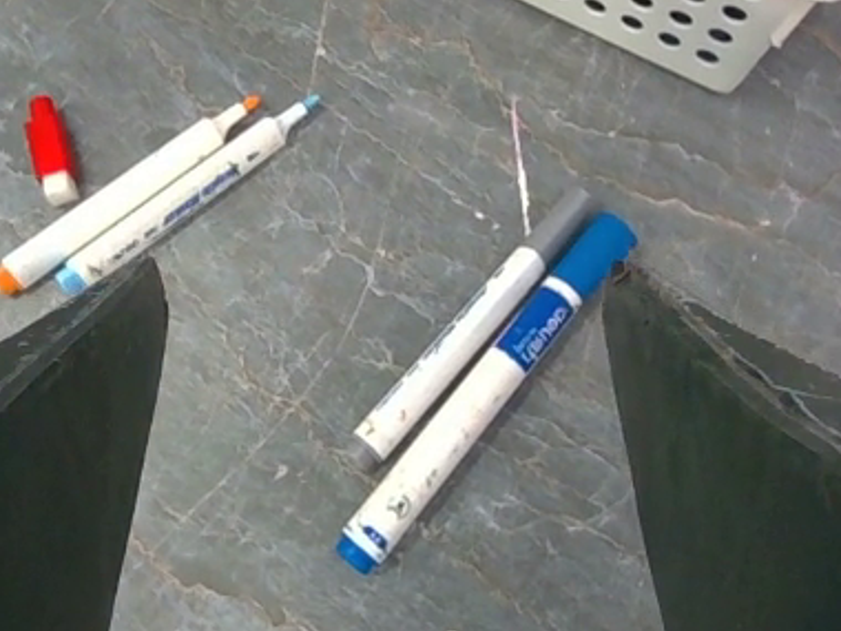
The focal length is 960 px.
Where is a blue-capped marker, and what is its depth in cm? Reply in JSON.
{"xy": [596, 253], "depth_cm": 32.4}
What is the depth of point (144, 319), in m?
0.135
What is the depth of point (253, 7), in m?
0.376
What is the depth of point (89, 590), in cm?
11.1
